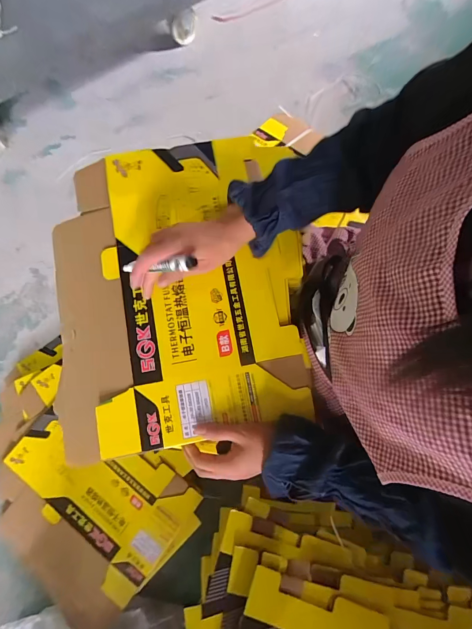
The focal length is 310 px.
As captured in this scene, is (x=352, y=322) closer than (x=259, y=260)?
Yes

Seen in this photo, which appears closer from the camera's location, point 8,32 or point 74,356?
point 74,356

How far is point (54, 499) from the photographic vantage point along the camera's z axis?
2.524 feet

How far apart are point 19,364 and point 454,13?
199.1cm

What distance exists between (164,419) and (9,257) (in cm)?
101.6

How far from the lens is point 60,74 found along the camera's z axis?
119.1 cm

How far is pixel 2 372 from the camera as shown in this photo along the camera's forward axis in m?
0.947

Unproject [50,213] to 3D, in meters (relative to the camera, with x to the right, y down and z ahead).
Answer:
(-0.650, -0.354, 1.082)

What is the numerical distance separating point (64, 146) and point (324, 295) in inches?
47.63

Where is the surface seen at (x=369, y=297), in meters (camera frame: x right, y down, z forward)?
(0.121, -0.016, 0.281)

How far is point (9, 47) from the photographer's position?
107.5 cm

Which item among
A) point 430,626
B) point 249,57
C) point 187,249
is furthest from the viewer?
point 249,57

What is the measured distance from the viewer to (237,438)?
401mm

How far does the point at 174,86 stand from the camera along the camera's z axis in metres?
1.217

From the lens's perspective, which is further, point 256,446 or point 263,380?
point 263,380

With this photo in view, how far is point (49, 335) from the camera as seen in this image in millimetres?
960

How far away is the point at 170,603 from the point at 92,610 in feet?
0.599

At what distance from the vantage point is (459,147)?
24.4cm

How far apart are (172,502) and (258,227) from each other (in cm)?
71.1

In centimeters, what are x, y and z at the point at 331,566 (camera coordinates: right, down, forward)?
(17.0, 44.6, 54.7)

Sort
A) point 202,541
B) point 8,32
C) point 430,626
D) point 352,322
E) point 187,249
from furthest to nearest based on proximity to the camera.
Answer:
point 8,32
point 202,541
point 430,626
point 187,249
point 352,322

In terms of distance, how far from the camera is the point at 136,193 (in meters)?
0.485

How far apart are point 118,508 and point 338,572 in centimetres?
51.9
